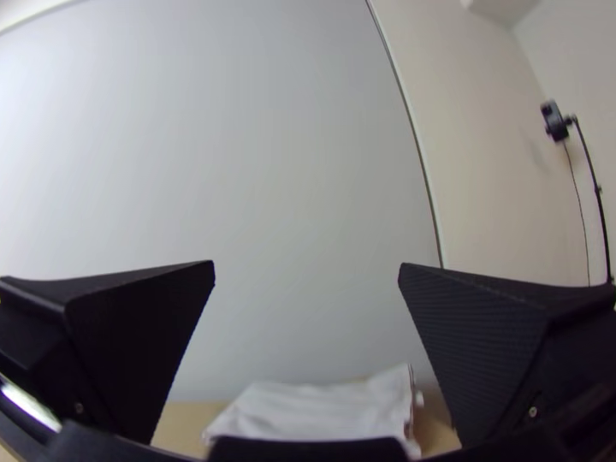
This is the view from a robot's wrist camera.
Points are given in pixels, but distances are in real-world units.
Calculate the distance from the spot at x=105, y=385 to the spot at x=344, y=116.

73.4 cm

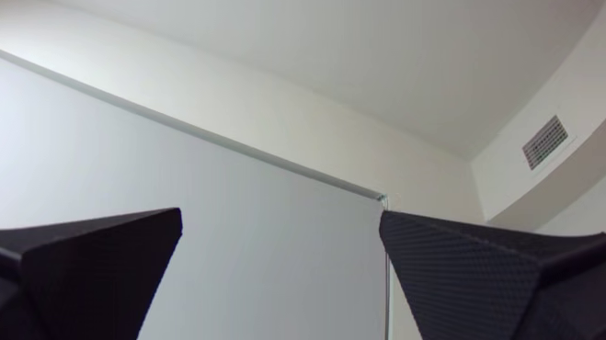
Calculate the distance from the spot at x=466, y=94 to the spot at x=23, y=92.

156.9 cm

